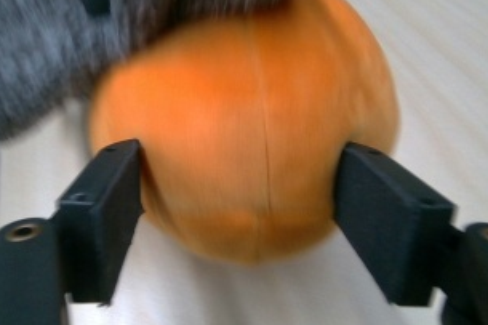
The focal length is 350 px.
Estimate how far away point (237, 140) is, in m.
0.087
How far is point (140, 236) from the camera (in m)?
0.183
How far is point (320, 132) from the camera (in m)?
0.087
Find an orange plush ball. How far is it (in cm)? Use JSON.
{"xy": [244, 100], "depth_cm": 8.5}
